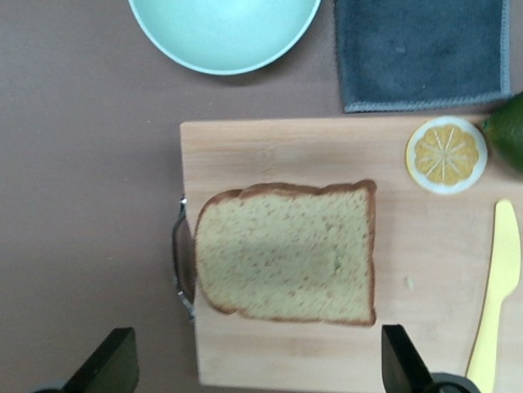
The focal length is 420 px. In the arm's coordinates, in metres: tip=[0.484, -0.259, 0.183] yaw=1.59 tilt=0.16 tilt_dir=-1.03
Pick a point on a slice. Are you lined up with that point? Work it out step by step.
Slice: pixel (283, 249)
Going straight down, the gripper lands at: (299, 219)
Offset right in the image: about -0.012 m
Offset up in the image: about -0.024 m
Image right, in the arm's axes = (cos(yaw), sin(yaw)) = (cos(1.59), sin(1.59)) = (-0.019, 1.000)
Image up, in the arm's axes = (-sin(yaw), cos(yaw)) = (-1.000, -0.019)
Move = offset right * image right + offset up * image up = -0.012 * (-0.019, 1.000) + (-0.024) * (-1.000, -0.019) = (0.024, -0.012) m
Goal = tip + move = (0.484, -0.259) + (0.024, -0.012) = (0.508, -0.271) m
Distance to move = sqrt(0.024^2 + (-0.012)^2) = 0.027 m
Lined up (within 0.02 m)? 0.027 >= 0.02, so no
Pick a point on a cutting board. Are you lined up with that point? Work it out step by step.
Cutting board: pixel (432, 251)
Going straight down, the gripper lands at: (299, 219)
Offset right in the image: about 0.103 m
Offset up in the image: about -0.028 m
Image right, in the arm's axes = (cos(yaw), sin(yaw)) = (cos(1.59), sin(1.59)) = (-0.019, 1.000)
Image up, in the arm's axes = (-sin(yaw), cos(yaw)) = (-1.000, -0.019)
Move = offset right * image right + offset up * image up = 0.103 * (-0.019, 1.000) + (-0.028) * (-1.000, -0.019) = (0.026, 0.104) m
Goal = tip + move = (0.484, -0.259) + (0.026, 0.104) = (0.510, -0.155) m
Distance to move = sqrt(0.026^2 + 0.104^2) = 0.107 m
Lined up (within 0.02 m)? 0.107 >= 0.02, so no
